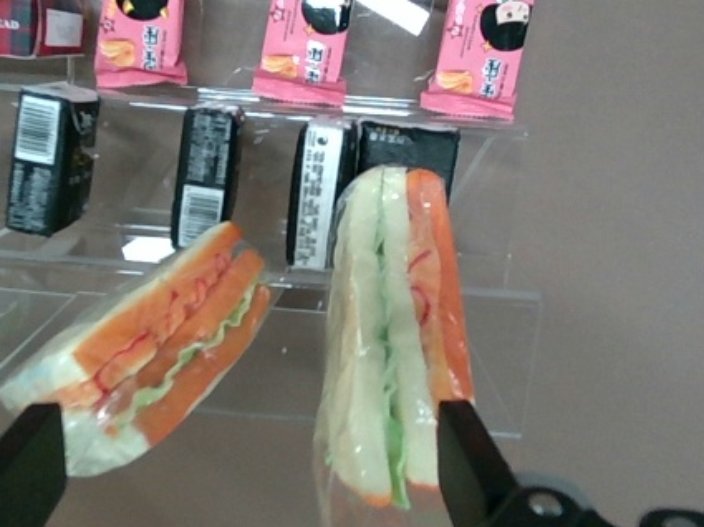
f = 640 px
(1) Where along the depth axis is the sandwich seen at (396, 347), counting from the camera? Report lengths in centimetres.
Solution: 24.8 cm
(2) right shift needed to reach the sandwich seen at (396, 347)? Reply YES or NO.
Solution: YES
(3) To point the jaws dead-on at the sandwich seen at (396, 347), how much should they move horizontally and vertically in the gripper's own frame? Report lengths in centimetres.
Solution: right by 4.8 cm, down by 2.0 cm
